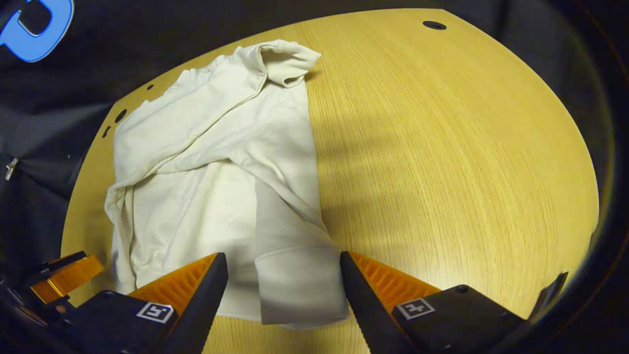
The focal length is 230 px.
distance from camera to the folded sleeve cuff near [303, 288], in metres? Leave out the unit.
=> 0.121
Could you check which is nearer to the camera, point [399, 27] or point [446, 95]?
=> point [446, 95]
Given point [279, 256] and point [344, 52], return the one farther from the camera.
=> point [344, 52]
